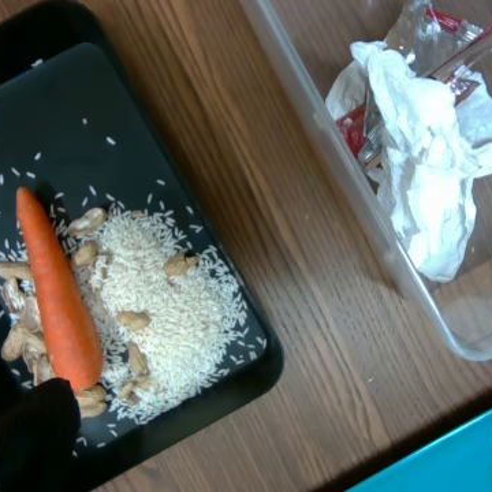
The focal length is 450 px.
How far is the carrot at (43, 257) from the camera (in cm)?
29.0
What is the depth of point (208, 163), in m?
0.31
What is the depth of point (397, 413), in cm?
32.8
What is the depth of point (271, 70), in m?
0.31
